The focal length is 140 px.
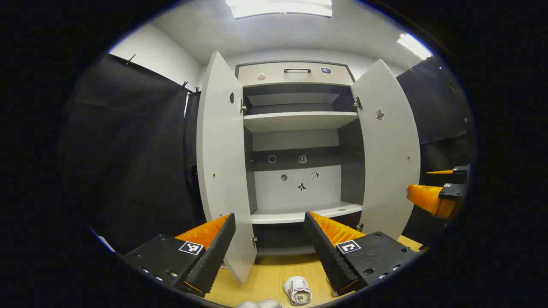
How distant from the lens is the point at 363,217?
415mm

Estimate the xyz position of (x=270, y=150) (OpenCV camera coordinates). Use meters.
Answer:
(-0.013, -0.033, 0.737)

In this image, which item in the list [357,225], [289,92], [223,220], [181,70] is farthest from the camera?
[181,70]

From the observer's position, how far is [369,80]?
33.1 centimetres

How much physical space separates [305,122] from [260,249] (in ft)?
2.235

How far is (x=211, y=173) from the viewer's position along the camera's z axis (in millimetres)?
234

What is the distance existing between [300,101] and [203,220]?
4.076ft

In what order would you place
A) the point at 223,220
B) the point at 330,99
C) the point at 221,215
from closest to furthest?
the point at 223,220 < the point at 221,215 < the point at 330,99

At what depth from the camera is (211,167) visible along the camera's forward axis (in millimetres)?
238

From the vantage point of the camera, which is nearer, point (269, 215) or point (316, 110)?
point (269, 215)

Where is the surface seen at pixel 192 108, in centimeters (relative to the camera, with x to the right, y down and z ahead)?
(-67.8, -44.9, 94.5)

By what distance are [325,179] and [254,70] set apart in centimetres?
71.7

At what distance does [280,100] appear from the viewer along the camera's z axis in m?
0.647

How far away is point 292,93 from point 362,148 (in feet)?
1.365

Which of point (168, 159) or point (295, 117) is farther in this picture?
point (168, 159)

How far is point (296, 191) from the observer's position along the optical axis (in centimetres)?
71.9

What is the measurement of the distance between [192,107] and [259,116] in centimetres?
83.9

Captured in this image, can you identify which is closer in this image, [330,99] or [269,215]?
[269,215]

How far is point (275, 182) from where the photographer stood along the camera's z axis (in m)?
0.727

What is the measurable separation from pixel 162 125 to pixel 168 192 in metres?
0.514

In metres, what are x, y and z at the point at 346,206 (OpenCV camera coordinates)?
(0.327, 0.256, 0.504)

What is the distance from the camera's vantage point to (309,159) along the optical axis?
0.724m

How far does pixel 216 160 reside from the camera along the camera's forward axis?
259mm
